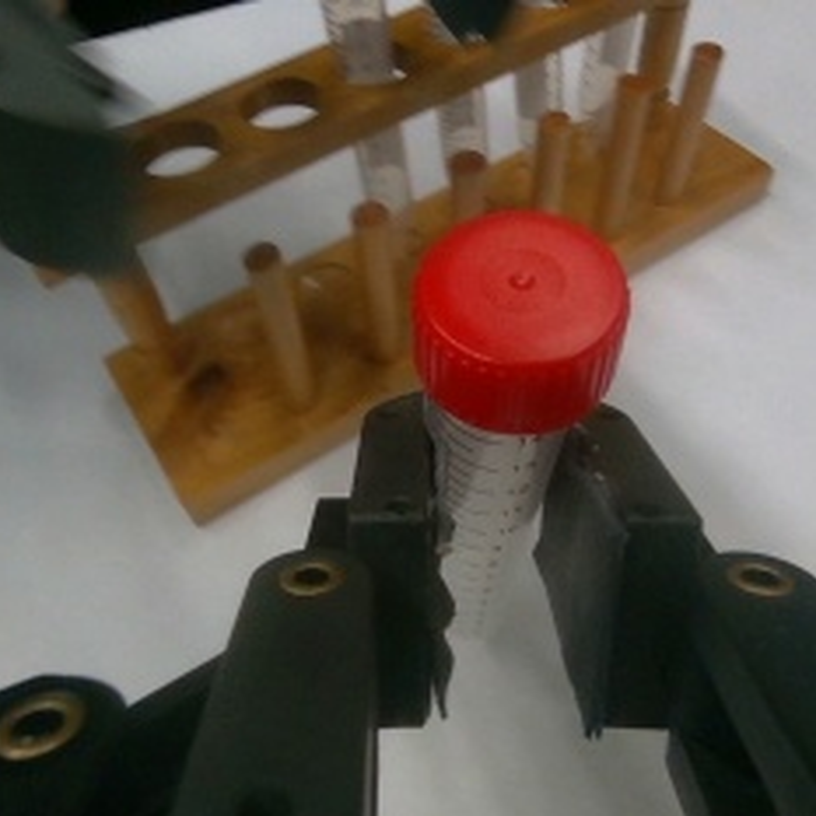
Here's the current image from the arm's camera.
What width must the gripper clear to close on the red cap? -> About 1.8 centimeters
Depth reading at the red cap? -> About 6.6 centimeters
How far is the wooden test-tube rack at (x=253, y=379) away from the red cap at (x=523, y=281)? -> About 18.1 centimeters
